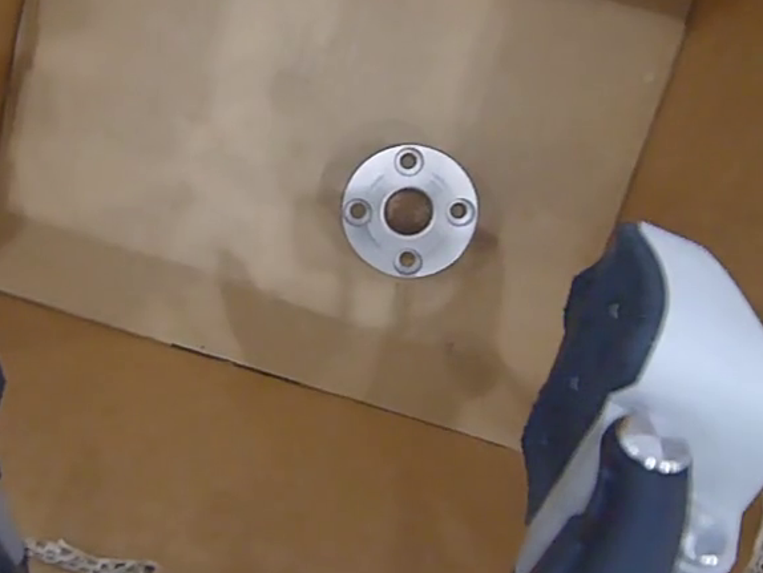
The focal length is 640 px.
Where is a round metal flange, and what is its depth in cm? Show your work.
Pixel: (407, 209)
Edges: (345, 189), (474, 232)
Size in the image = sqrt((474 - 345)^2 + (232 - 189)^2) = 136 px
Actual size: about 5.6 cm
Distance = focal length * actual size / size in the image = 640 * 5.6 / 136 = 26.4 cm
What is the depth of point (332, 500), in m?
0.227
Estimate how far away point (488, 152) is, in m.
0.276
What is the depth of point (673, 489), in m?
0.067
